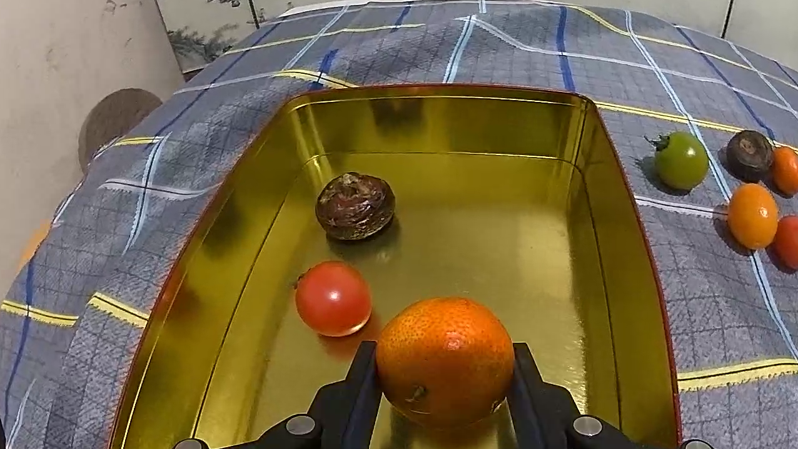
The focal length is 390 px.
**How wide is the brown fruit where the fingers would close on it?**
1.5 inches

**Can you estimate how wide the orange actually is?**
1.5 inches

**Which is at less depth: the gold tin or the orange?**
The orange

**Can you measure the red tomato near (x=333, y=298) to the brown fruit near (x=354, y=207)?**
2.1 inches

